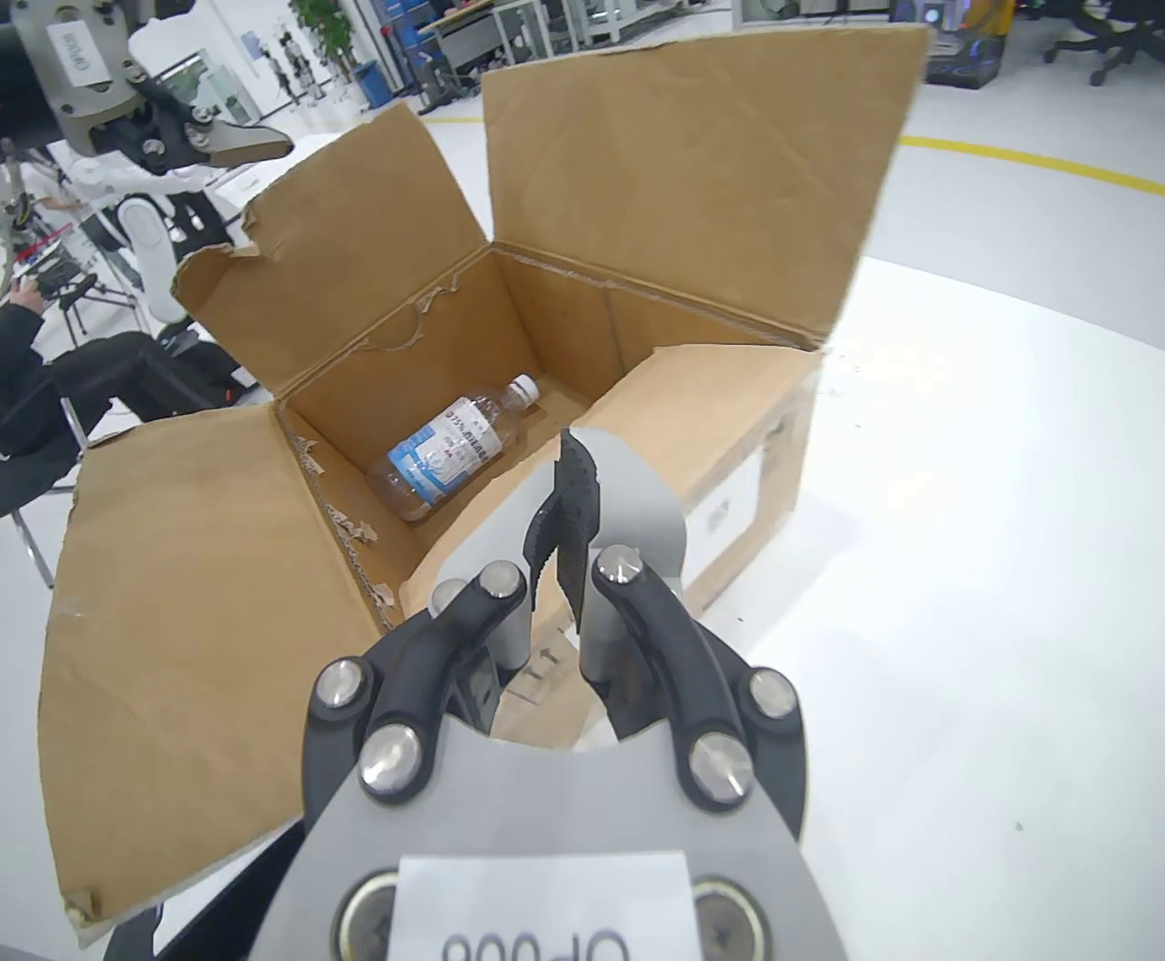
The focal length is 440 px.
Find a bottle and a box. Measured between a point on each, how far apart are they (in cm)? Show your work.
Bottle: pixel (475, 429), depth ≈ 41.0 cm
Box: pixel (685, 198), depth ≈ 22.4 cm
Offset across the image ≈ 18.2 cm
Depth offset = 41.0 - 22.4 = 18.6 cm
Distance = sqrt(offset across the image^2 + depth offset^2) = sqrt(18.2^2 + 18.6^2) = 26.0 cm
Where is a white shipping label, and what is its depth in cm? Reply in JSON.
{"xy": [725, 511], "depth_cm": 22.8}
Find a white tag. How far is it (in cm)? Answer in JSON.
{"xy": [604, 905], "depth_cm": 4.9}
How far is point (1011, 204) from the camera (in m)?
1.262
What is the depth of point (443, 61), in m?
4.487
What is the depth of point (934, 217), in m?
1.330
